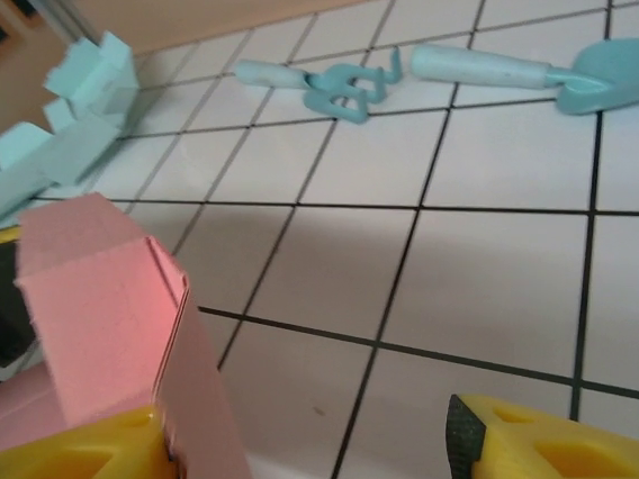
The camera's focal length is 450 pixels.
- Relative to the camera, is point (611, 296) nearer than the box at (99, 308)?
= no
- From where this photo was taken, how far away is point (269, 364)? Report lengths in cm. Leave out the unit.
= 27.2
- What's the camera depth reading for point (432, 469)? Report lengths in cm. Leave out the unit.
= 20.3
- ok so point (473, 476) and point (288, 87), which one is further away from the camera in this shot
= point (288, 87)
